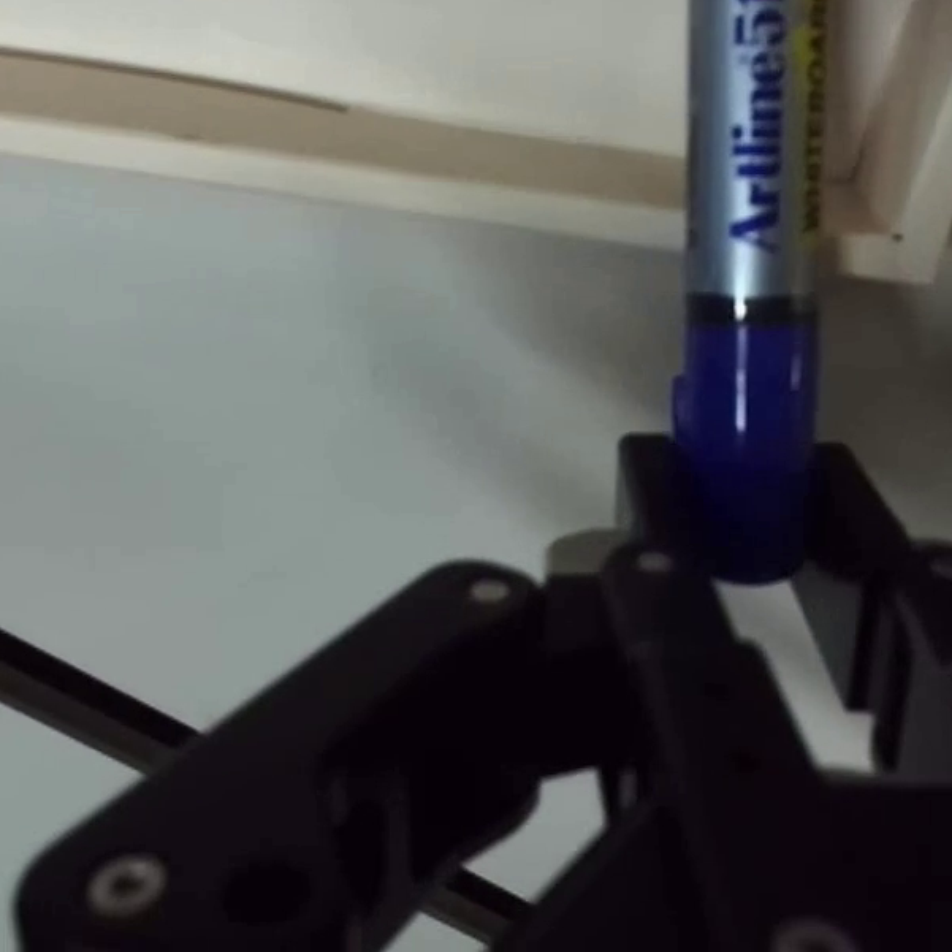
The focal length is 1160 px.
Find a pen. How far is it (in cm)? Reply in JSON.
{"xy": [740, 308], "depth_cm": 14.8}
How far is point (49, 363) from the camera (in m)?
0.208
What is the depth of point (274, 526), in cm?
22.6
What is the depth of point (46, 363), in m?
0.208
